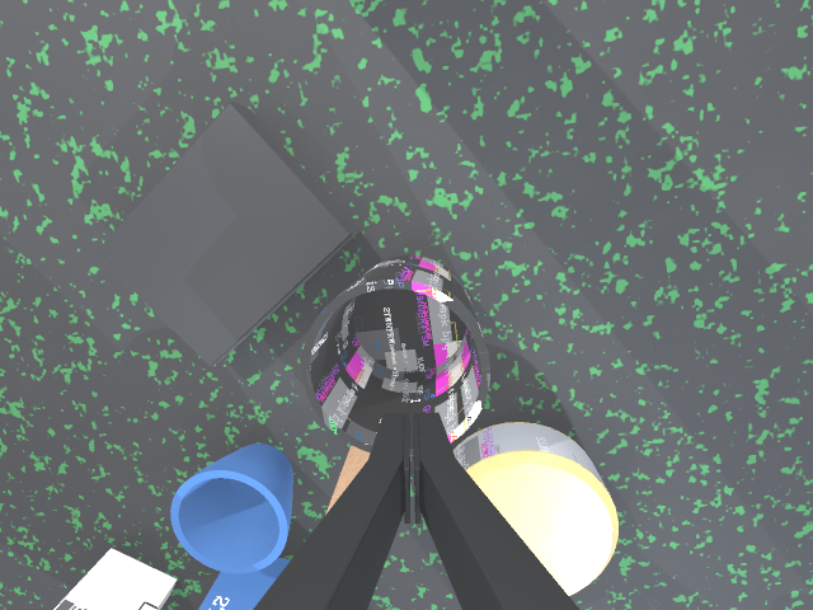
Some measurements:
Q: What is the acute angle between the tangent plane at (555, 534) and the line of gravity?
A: 90°
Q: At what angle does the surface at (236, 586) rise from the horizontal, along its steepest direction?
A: 90°
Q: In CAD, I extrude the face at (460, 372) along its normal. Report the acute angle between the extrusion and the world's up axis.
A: 88°
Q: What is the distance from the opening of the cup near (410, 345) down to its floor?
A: 68 mm
